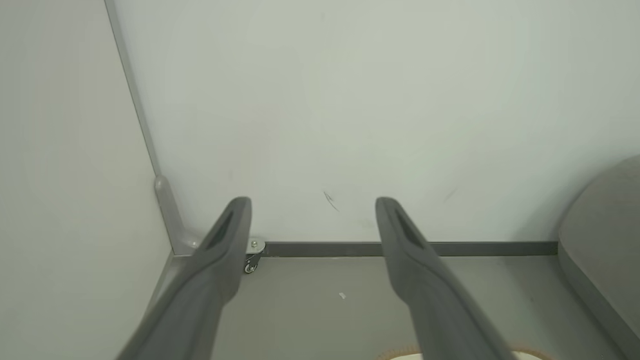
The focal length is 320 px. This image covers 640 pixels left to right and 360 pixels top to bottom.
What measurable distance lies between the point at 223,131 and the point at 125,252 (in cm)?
26.1

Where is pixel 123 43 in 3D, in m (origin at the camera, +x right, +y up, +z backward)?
(-0.314, 0.217, -0.484)

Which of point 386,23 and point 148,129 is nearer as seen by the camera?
point 386,23

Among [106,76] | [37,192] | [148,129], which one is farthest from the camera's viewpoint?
[148,129]

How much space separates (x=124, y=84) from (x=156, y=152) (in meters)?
0.15

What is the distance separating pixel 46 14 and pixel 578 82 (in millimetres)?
796

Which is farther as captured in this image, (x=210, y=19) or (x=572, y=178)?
(x=572, y=178)

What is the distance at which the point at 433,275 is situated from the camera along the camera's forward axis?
71 mm

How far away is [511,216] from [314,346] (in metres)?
0.52

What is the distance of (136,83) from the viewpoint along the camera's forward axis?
53.0 cm

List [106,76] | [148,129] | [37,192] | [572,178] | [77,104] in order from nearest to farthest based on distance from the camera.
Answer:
[37,192] → [77,104] → [106,76] → [148,129] → [572,178]

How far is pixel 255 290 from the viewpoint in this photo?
700mm

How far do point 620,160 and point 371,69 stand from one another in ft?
1.84

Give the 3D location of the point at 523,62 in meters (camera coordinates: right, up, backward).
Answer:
(0.347, 0.198, -0.516)

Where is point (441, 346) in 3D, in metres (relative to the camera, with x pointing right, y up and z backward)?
(0.024, -0.032, -0.062)

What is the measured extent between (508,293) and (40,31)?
91.6cm

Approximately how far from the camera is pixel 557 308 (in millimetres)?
663

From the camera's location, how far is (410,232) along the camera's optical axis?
3.33 inches

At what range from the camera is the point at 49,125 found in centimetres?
34.9

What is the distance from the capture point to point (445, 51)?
0.51 metres

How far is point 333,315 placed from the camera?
0.65 metres

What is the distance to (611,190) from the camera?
0.55 m
